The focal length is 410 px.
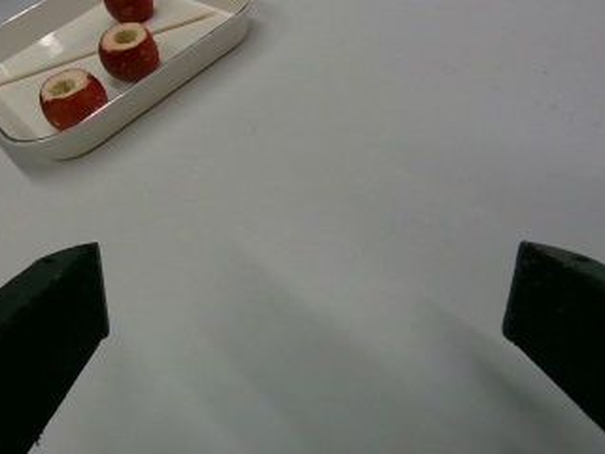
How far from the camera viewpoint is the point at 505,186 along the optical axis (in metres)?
0.145

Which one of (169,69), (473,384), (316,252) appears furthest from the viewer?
(169,69)

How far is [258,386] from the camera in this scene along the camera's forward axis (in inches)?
4.54

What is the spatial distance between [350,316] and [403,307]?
0.016 meters

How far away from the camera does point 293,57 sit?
20.7 centimetres

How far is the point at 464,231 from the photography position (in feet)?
0.447

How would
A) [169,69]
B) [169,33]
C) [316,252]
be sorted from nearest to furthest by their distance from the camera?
[316,252] → [169,69] → [169,33]

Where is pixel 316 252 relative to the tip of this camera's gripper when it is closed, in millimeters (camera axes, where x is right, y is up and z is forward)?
(6, -2, 26)

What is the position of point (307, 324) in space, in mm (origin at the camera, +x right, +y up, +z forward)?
(1, -29, 124)

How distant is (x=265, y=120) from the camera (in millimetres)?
182

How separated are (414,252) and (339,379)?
0.047 metres

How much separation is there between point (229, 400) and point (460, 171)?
109 millimetres

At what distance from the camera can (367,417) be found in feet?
0.353

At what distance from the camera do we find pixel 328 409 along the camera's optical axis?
0.360ft

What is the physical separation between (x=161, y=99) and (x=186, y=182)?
0.061m

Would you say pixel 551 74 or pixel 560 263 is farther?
pixel 551 74

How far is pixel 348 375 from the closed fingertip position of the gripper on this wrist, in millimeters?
37

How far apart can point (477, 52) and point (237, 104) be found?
110 millimetres

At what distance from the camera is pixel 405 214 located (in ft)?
0.470

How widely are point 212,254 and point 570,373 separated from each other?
0.105 m

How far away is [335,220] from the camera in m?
0.146

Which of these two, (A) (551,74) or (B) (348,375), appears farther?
(A) (551,74)

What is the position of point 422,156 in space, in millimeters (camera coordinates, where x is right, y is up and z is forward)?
(44, 26, 158)

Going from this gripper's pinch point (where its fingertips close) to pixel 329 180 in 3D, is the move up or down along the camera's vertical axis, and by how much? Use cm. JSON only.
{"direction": "up", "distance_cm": 2.4}

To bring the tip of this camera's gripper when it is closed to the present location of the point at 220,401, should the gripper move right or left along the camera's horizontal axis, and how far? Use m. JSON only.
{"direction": "left", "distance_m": 0.022}

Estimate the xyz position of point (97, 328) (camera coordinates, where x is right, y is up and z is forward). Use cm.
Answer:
(-4.3, -2.1, 8.3)
